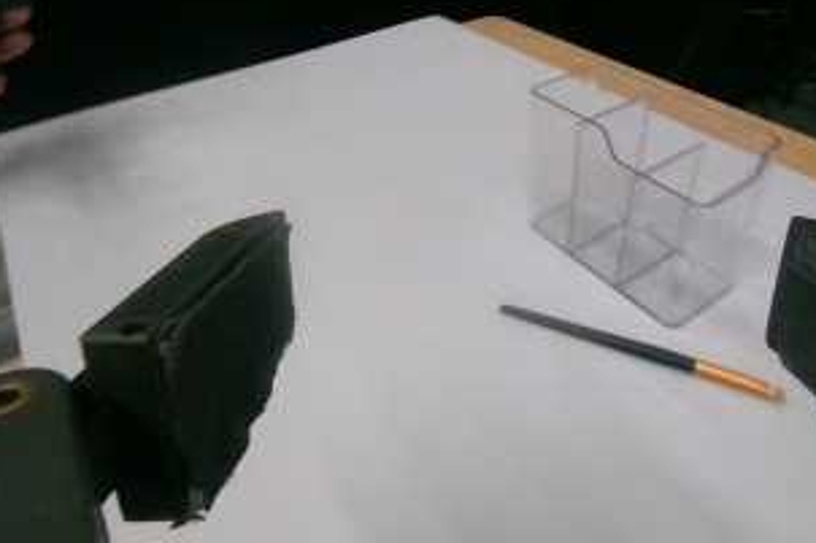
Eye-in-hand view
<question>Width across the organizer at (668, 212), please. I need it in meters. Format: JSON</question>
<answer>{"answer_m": 0.138}</answer>
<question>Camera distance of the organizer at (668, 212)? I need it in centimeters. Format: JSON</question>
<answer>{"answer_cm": 29.5}</answer>
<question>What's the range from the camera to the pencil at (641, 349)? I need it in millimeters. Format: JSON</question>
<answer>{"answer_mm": 314}</answer>
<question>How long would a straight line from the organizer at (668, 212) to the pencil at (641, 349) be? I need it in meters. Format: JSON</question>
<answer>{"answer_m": 0.076}</answer>
